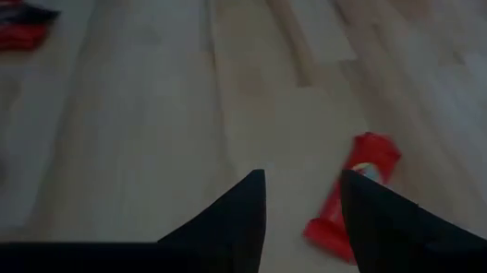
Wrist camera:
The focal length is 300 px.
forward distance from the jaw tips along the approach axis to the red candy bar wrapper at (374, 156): 96 millimetres.
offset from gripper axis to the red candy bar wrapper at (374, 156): Right by 57 millimetres; down by 35 millimetres.
